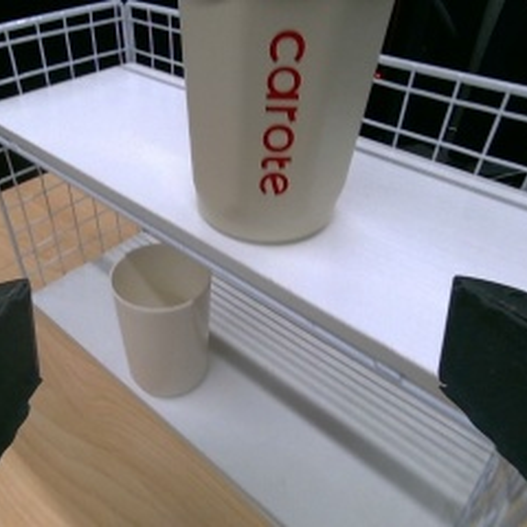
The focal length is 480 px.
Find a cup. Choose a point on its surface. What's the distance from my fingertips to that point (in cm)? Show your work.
Where the fingertips would meet: pixel (234, 291), depth ≈ 11.2 cm
Cup: pixel (161, 282), depth ≈ 36.9 cm
Forward = object depth - fingertip depth = 36.9 - 11.2 = 25.7 cm
Right of the fingertips ≈ -3.6 cm
Down from the fingertips ≈ 0.8 cm
Straight-line distance = √(forward² + right² + down²) = √(25.7² + (-3.6)² + 0.8²) = 26.0 cm
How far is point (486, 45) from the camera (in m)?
1.583
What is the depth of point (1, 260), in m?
0.528
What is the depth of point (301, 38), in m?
0.166
